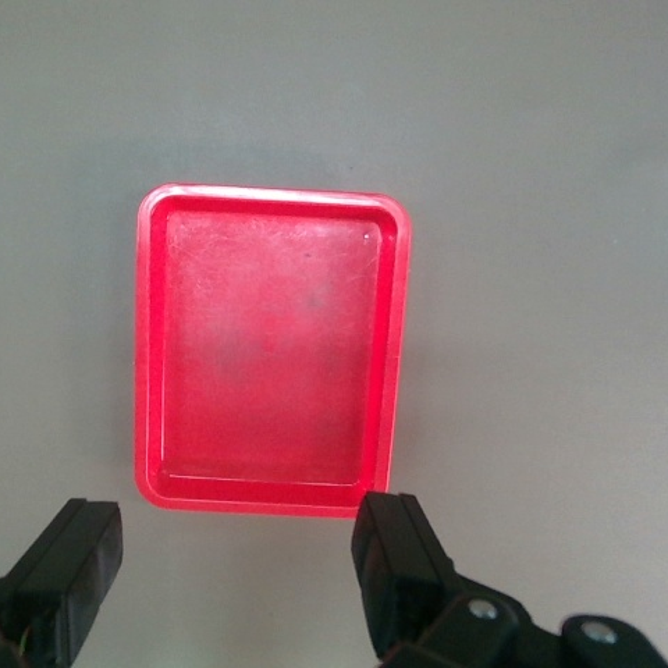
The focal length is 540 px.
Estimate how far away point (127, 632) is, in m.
0.62
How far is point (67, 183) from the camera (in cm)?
54.2
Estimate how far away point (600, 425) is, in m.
0.58
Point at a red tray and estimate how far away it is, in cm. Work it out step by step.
Pixel: (270, 291)
Opposite edges: (259, 513), (276, 189)
Size in pixels = sqrt((276 - 259)^2 + (513 - 189)^2) = 324 px
True size ≈ 33.2 cm
Depth = focal length * true size / size in pixels = 540 * 33.2 / 324 = 55.3 cm
